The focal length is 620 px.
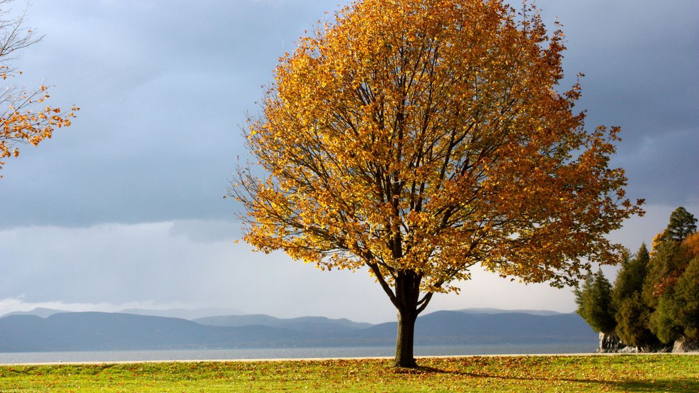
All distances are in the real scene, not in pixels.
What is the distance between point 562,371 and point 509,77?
13.1 m

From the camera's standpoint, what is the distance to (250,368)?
2869cm

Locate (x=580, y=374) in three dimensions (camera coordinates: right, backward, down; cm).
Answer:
(982, -2627, 758)

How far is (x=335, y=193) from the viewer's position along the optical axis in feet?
84.6

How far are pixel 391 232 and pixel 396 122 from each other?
459cm

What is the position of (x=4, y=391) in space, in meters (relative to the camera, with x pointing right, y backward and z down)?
(-12.27, -21.97, 6.94)

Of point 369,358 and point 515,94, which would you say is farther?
point 369,358

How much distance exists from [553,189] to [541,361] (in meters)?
11.3

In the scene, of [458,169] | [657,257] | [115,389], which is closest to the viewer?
[115,389]

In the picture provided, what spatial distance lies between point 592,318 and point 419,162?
172 feet

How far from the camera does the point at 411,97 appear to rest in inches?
1013

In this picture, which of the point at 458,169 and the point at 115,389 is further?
the point at 458,169

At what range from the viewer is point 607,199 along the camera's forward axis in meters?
25.0

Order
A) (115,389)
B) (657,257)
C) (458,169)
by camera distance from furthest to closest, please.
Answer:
1. (657,257)
2. (458,169)
3. (115,389)

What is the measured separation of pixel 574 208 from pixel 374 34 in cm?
1073

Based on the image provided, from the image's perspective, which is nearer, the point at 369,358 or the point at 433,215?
the point at 433,215

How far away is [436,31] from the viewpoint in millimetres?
25547

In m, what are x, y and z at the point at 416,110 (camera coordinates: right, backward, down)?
(2.78, -25.56, -3.54)

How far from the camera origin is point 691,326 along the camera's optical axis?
5547 centimetres

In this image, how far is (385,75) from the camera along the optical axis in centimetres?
2572

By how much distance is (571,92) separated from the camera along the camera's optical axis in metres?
27.3

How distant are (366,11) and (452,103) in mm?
5467

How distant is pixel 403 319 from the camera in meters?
28.0
